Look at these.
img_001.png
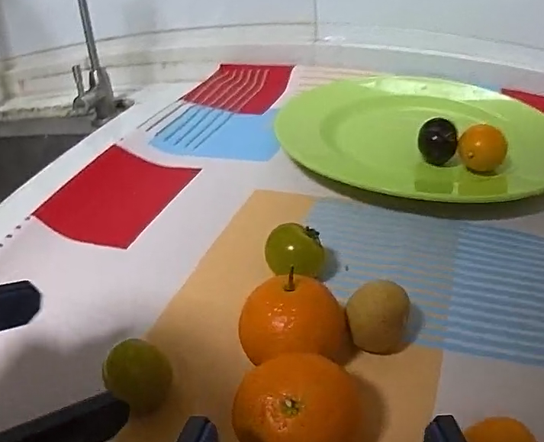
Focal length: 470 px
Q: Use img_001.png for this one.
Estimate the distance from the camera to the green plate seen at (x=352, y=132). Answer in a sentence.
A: The estimated depth of the green plate seen at (x=352, y=132) from the camera is 35 cm.
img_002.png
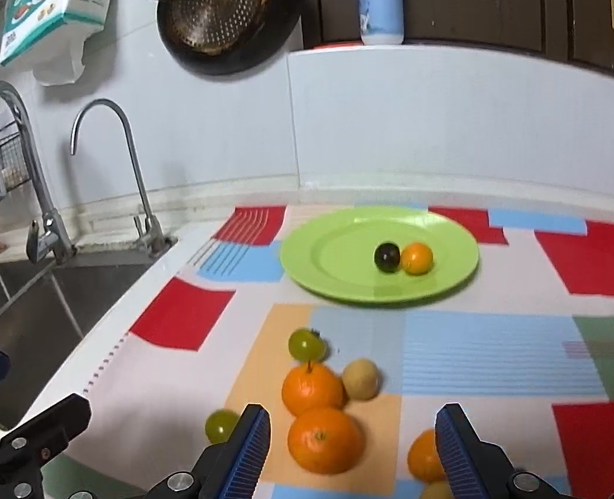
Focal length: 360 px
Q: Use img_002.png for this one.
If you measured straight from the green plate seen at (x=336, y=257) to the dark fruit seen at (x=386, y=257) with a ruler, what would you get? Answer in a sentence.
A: The vector from the green plate seen at (x=336, y=257) to the dark fruit seen at (x=386, y=257) has a length of 7 cm.
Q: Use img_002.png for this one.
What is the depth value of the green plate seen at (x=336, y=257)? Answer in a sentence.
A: The depth of the green plate seen at (x=336, y=257) is 41 cm.
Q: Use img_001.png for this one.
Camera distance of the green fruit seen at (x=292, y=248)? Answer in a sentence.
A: The z-distance from the camera to the green fruit seen at (x=292, y=248) is 21 cm.
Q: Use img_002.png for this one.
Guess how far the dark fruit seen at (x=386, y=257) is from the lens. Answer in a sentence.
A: The estimated depth of the dark fruit seen at (x=386, y=257) from the camera is 35 cm.
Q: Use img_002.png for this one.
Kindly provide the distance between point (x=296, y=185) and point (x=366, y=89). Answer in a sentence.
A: The real-world distance between point (x=296, y=185) and point (x=366, y=89) is approximately 18 cm.
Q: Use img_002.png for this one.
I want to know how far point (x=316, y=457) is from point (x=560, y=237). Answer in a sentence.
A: As the crow flies, point (x=316, y=457) to point (x=560, y=237) is 43 cm.
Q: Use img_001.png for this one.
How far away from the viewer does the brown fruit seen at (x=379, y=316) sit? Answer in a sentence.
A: The brown fruit seen at (x=379, y=316) is at a depth of 17 cm.
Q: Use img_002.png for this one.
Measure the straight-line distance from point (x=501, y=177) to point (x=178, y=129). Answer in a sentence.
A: The vector from point (x=501, y=177) to point (x=178, y=129) has a length of 50 cm.
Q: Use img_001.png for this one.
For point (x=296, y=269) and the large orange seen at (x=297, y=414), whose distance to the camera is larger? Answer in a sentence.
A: Checking point (x=296, y=269) against the large orange seen at (x=297, y=414), the farther from the camera turns out to be point (x=296, y=269).
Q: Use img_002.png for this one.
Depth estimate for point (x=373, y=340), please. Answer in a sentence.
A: Point (x=373, y=340) sits 28 cm from the camera.
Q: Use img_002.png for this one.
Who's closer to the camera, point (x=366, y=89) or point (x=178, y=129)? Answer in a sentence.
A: Checking point (x=366, y=89) against point (x=178, y=129), the one with less depth is point (x=366, y=89).
